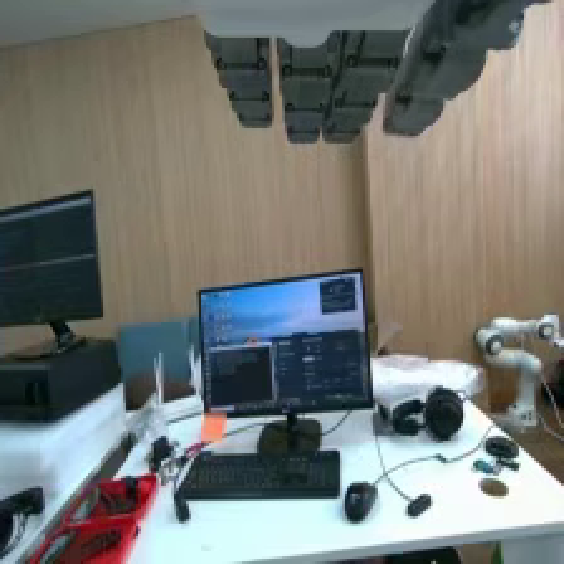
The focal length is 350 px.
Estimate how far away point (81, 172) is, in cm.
282.9
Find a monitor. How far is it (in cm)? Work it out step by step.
Pixel: (290, 348)
Edges: (204, 370), (368, 357)
Size in pixels = sqrt((368 - 204)^2 + (370 - 357)^2) = 165 px
True size: about 52.2 cm
Distance from the camera = focal length * true size / size in pixels = 350 * 52.2 / 165 = 110.7 cm
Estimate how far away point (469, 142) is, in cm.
254.0
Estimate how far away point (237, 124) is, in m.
2.80
